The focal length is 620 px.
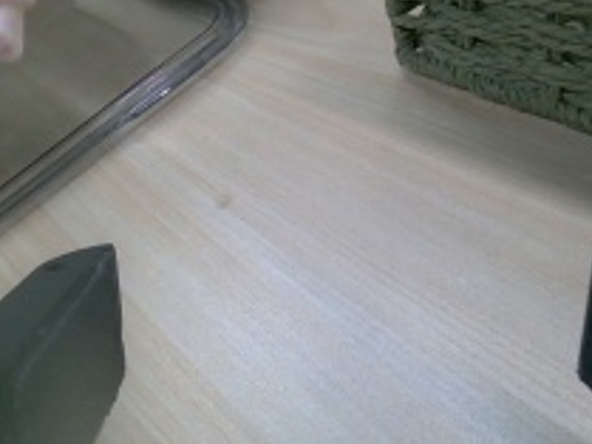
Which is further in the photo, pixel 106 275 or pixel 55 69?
pixel 55 69

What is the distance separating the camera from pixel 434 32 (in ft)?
0.626

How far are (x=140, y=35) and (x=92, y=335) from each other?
232 mm

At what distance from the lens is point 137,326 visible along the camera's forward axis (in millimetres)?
177

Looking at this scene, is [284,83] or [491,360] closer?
[491,360]

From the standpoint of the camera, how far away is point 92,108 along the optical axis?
0.860 feet

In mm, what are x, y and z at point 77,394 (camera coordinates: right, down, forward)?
(-29, 23, 82)

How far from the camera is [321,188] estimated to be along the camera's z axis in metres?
0.190

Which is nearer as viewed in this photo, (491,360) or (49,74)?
(491,360)

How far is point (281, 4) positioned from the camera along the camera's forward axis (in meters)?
0.271

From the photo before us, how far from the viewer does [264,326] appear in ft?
0.536

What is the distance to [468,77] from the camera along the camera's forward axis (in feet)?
0.626

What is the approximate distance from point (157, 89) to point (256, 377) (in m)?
0.137

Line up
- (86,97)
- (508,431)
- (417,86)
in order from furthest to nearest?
(86,97) → (417,86) → (508,431)

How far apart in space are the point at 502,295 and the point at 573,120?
0.190 ft

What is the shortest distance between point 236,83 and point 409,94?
7.2 centimetres

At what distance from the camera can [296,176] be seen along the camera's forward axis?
0.197 metres

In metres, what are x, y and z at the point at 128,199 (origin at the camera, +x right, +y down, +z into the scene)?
(-0.059, -0.008, 0.217)

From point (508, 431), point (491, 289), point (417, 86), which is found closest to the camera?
point (508, 431)

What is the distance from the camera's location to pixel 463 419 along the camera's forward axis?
0.132 metres

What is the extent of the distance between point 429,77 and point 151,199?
0.103m

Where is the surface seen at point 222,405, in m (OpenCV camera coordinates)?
(-0.018, 0.046, 0.152)

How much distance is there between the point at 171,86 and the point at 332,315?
130 mm
